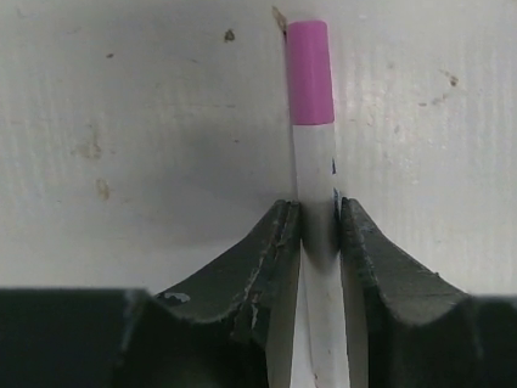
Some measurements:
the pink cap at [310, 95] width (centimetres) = 1.3
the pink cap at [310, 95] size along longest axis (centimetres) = 3.0
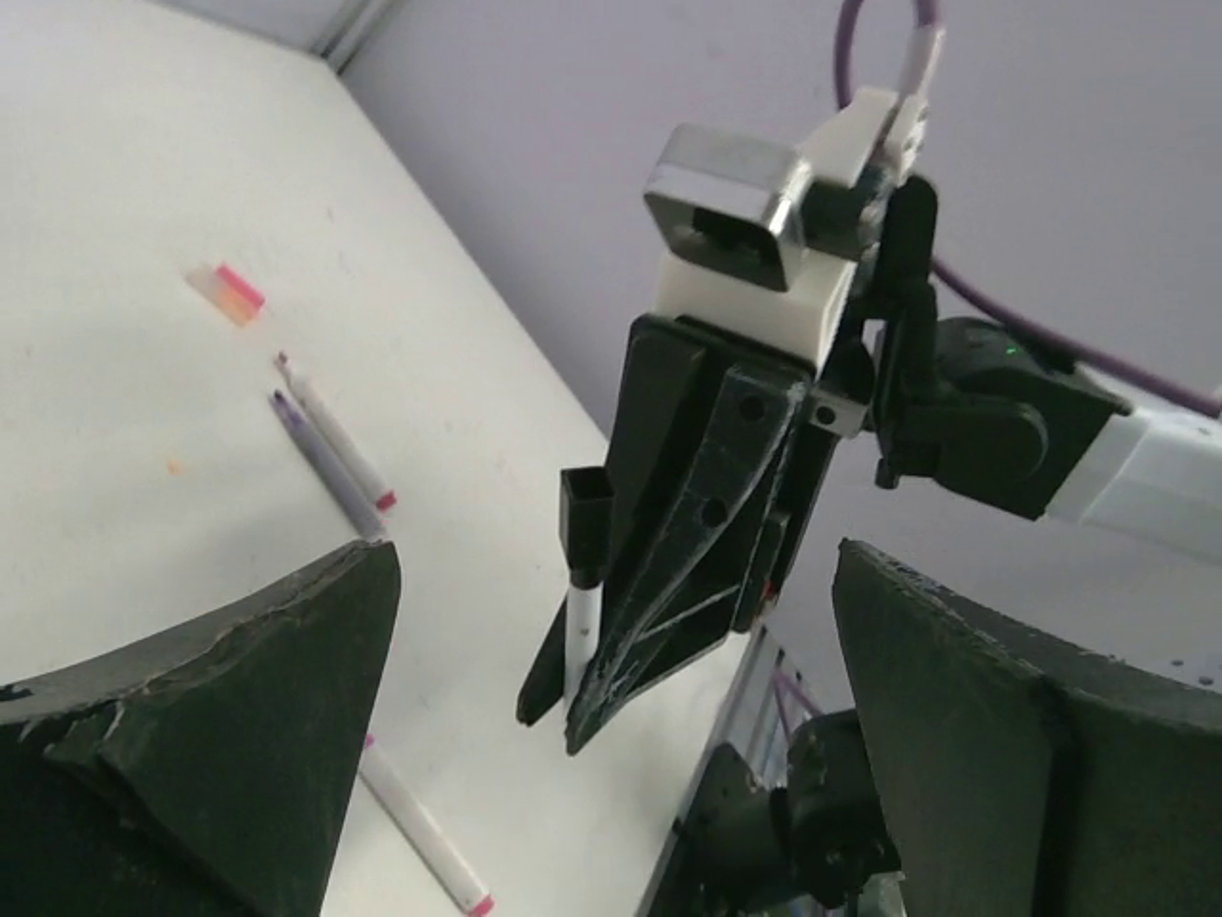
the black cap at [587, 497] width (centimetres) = 1.2
